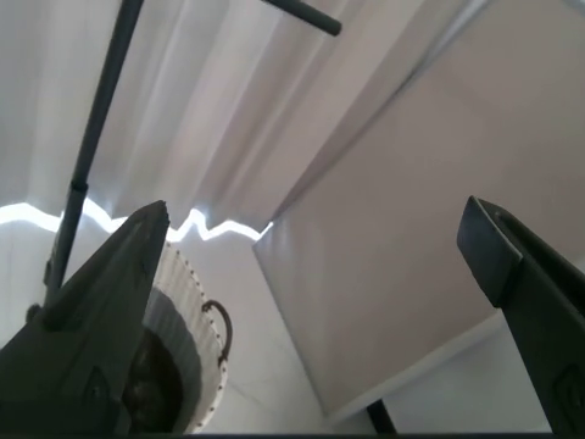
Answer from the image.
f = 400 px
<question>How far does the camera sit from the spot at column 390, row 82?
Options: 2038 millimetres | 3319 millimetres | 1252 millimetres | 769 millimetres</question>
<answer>1252 millimetres</answer>
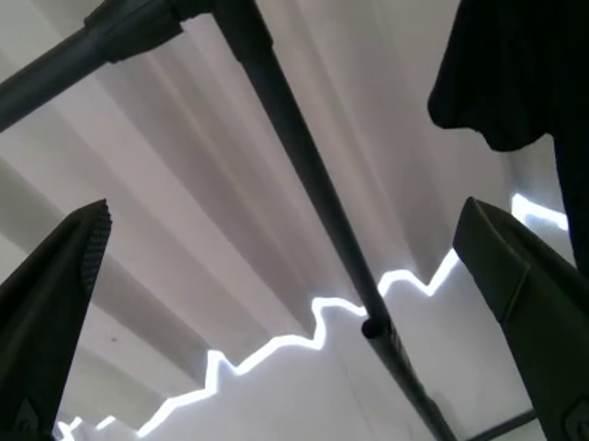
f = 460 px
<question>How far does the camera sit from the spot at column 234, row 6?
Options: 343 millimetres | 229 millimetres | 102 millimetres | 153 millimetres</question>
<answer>229 millimetres</answer>
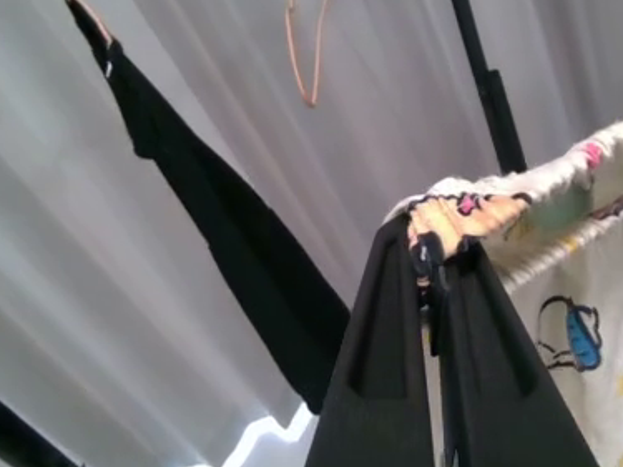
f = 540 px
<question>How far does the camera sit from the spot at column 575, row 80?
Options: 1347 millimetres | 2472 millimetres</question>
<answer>1347 millimetres</answer>
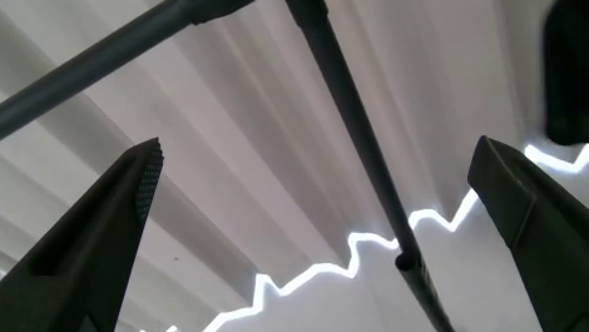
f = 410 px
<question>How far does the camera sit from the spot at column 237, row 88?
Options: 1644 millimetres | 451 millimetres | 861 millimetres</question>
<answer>861 millimetres</answer>
